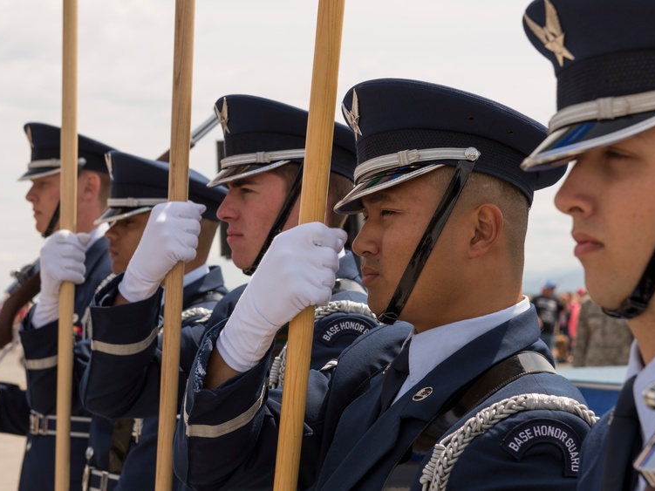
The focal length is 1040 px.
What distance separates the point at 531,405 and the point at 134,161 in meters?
3.06

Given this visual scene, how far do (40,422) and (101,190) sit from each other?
4.39 ft

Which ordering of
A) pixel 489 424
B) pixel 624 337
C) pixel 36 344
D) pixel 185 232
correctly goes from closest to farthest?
pixel 489 424 < pixel 185 232 < pixel 36 344 < pixel 624 337

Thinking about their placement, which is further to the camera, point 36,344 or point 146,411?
point 36,344

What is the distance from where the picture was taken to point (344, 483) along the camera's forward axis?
2527mm

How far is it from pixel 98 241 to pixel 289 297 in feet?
9.55

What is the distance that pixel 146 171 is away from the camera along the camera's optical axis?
4.93 metres

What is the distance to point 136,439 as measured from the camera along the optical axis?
4.42m

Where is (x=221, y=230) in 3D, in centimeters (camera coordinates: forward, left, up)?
(492, 50, 7)

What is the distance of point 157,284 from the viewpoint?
12.8 ft

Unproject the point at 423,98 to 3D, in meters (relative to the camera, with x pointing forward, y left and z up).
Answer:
(2.72, -0.25, 0.38)

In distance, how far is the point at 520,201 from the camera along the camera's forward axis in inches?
109

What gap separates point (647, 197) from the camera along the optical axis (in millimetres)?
1706

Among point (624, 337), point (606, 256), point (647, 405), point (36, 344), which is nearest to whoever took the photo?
point (647, 405)

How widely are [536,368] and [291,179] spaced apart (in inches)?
62.1

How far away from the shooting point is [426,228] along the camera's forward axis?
2.63 m

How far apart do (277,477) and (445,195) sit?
2.74 ft

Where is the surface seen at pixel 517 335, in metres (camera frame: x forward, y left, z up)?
(2.56, -0.47, -0.22)

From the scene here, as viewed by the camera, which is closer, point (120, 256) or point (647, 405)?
point (647, 405)

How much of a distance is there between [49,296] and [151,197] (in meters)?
0.66

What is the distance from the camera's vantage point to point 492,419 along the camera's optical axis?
2.30 metres

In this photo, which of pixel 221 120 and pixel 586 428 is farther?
pixel 221 120

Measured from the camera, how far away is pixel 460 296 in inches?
105
